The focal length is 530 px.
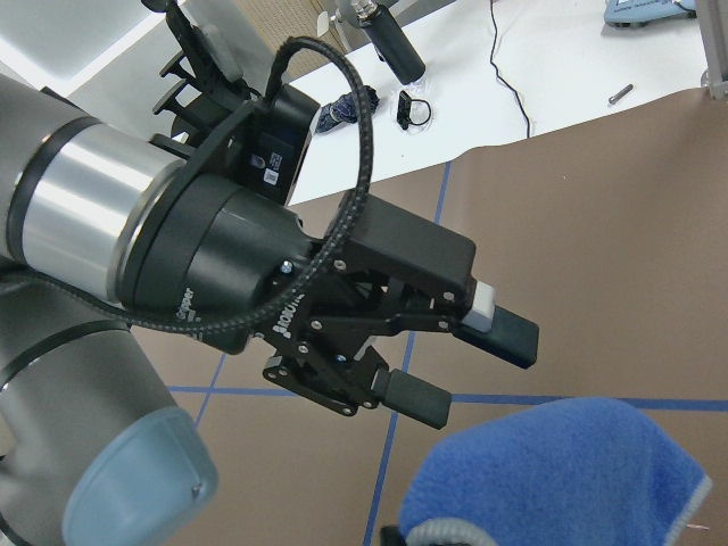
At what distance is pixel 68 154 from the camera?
0.21 m

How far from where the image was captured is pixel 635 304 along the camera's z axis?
0.56 m

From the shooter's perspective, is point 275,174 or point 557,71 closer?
point 275,174

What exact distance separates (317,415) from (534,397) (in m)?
0.31

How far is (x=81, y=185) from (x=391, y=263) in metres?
0.13

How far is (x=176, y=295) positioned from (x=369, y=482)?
1.619ft

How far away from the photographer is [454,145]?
1058 millimetres

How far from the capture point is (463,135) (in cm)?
105.9

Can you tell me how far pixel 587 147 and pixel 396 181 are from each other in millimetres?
326

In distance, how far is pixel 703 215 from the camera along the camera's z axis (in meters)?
0.56

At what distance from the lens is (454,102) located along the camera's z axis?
3.718 ft

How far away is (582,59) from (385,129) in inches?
17.94

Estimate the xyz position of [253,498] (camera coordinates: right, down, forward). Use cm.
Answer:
(-15.7, 31.9, 73.7)

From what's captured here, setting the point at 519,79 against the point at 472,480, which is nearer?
the point at 472,480

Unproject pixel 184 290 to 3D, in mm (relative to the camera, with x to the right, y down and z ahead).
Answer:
(-75, 8, 218)

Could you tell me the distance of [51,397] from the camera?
271mm

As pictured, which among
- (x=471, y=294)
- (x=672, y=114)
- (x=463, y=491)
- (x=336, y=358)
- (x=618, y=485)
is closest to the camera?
(x=463, y=491)

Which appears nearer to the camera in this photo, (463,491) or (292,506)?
(463,491)

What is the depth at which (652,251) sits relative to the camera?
575 millimetres

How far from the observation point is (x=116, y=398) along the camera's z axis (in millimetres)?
275

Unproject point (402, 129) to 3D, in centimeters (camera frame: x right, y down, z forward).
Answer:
(8.4, -32.5, 120.2)

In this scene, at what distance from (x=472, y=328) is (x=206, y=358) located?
83.0cm

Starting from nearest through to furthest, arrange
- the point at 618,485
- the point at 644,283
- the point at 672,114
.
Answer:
1. the point at 618,485
2. the point at 644,283
3. the point at 672,114
